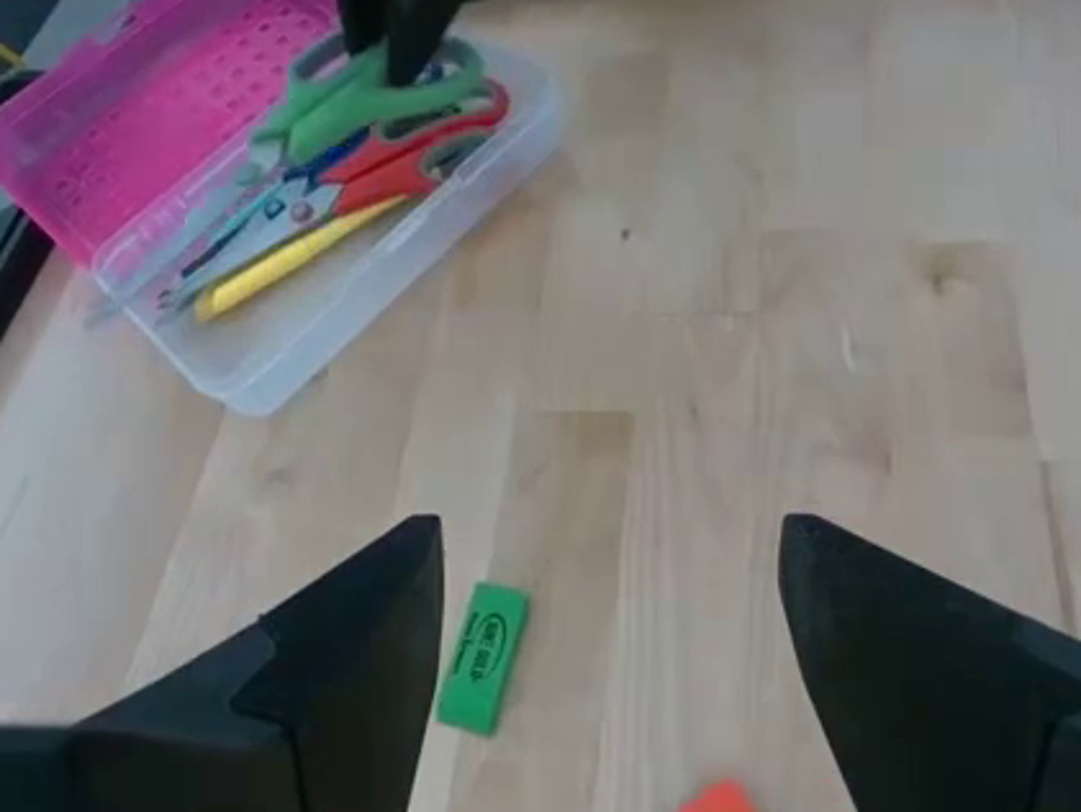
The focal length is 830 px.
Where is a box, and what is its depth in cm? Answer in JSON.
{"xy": [481, 173], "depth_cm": 37.4}
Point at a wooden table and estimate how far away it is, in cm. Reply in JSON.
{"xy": [920, 327], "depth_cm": 31.5}
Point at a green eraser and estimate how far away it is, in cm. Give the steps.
Pixel: (481, 656)
Edge pixels: (462, 727), (503, 586)
Apparent span = √((503 - 462)² + (727 - 586)²) = 147 px
Real span ≈ 4.9 cm
Depth = focal length × real span / apparent span = 830 × 4.9 / 147 = 27.7 cm
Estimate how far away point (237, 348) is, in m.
0.40
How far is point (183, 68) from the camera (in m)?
0.49
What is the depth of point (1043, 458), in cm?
27.9
